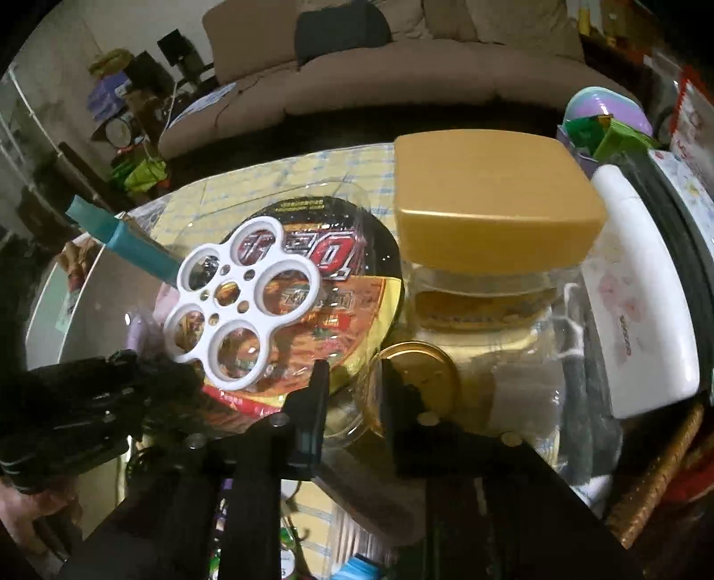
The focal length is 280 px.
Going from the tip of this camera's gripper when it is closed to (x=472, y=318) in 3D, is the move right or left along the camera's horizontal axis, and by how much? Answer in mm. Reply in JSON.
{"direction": "right", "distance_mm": 66}

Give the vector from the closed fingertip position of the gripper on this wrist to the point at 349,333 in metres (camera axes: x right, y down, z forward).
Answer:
(-0.001, -0.015, 0.016)

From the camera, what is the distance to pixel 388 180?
271 millimetres

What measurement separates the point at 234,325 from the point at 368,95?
72.7 centimetres

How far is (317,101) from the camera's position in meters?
0.631

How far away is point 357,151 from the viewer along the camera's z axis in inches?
12.27

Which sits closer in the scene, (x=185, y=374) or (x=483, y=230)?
(x=483, y=230)

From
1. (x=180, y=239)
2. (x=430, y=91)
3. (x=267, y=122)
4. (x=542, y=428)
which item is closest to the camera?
(x=542, y=428)

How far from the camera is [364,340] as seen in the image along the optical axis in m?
0.141

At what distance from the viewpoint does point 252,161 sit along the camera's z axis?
86.0cm

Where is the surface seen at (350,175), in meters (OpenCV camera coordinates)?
(0.000, -0.134, 0.290)

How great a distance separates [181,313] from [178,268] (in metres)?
0.051

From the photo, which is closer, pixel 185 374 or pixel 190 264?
pixel 185 374

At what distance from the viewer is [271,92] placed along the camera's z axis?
0.650 metres

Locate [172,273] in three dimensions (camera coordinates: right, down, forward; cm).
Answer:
(-14.3, -1.6, 18.6)

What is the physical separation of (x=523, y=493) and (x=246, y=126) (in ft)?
3.151

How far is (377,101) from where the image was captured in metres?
0.612

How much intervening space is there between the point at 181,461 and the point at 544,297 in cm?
16.7

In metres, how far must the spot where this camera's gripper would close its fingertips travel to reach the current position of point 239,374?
0.066

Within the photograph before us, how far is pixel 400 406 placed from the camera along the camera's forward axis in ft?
0.289

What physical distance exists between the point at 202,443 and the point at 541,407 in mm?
170

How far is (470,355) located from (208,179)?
44.9 cm

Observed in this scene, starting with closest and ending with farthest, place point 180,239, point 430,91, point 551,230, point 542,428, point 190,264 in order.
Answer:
point 551,230
point 542,428
point 190,264
point 180,239
point 430,91

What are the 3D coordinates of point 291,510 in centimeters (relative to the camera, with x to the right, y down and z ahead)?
(-4.1, 14.9, 14.2)

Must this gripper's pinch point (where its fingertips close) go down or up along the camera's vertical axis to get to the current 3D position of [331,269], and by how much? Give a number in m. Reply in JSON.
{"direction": "up", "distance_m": 0.052}

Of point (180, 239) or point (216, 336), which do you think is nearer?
point (216, 336)

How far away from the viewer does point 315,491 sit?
0.147 meters
